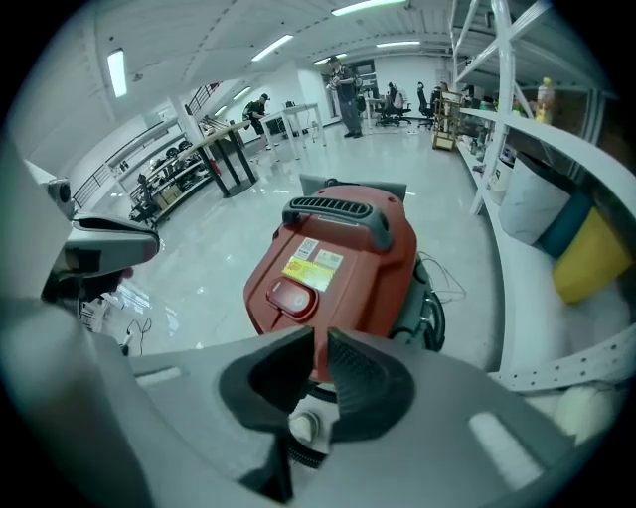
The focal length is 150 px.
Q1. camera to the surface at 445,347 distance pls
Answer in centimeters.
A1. I'd say 36 centimeters.

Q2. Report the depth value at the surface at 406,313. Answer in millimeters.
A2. The camera is 173 millimeters from the surface at 406,313.

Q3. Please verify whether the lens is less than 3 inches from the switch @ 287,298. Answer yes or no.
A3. no

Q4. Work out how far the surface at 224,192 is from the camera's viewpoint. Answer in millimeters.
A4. Somewhere near 1725 millimeters.

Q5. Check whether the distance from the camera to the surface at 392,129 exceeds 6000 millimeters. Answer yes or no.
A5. no

